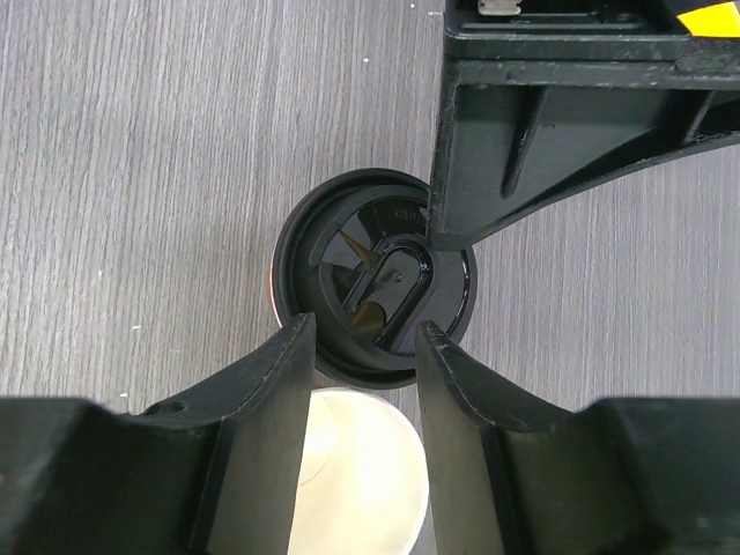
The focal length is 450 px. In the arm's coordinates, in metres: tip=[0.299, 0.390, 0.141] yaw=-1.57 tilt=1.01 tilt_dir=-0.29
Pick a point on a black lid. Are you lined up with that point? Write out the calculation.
Black lid: pixel (355, 265)
Where the gripper would land if lowered vertically: (347, 329)
Error right in the image ≈ 0.003 m
Error up in the image ≈ 0.023 m
Image right, in the arm's axes = (cos(yaw), sin(yaw)) = (cos(-1.57), sin(-1.57)) = (0.001, -1.000)
Image up, in the arm's axes = (-sin(yaw), cos(yaw)) = (1.000, 0.001)
Move = error right × image right + error up × image up = 0.003 × (0.001, -1.000) + 0.023 × (1.000, 0.001) = (0.023, -0.003) m
New position = tip + move = (0.299, 0.390) + (0.023, -0.003) = (0.322, 0.387) m
Distance to move = √(0.023² + (-0.003)²) = 0.023 m
Lined up (within 0.02 m)? 0.023 ≥ 0.02, so no
